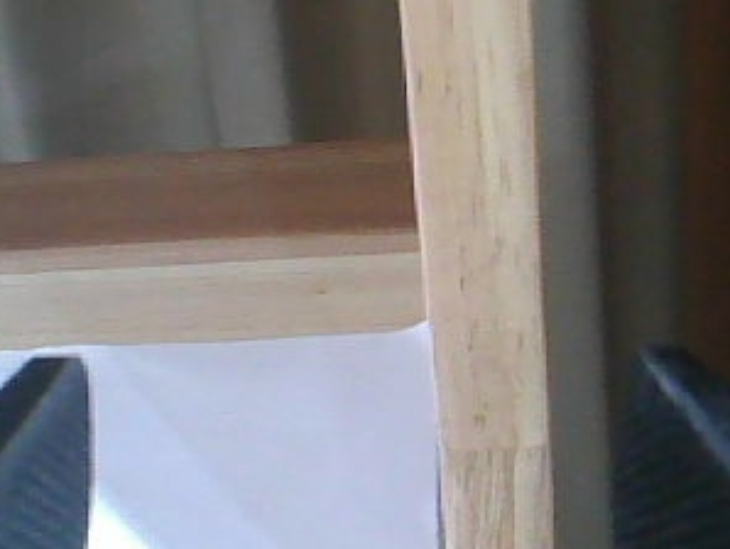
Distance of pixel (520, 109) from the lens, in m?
0.12 meters.

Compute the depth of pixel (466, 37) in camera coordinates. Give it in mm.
118 millimeters.

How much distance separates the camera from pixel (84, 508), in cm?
12 centimeters.

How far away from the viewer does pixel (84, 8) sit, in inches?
23 inches.

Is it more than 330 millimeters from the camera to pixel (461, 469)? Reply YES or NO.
NO.

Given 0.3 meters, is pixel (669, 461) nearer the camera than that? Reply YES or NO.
YES.

